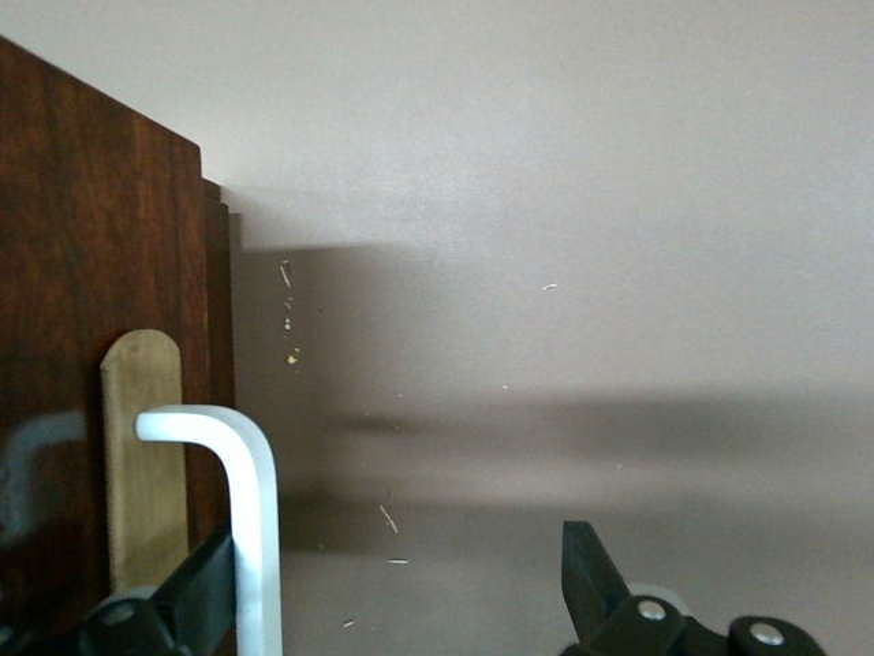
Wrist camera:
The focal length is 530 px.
Where does the white handle near x=253, y=507 sit relative to the end effector, in its frame, along all three axes, in cm? Roughly is fine. Leave out the unit. Use signs: + is left and down and forward.
[4, -2, -2]

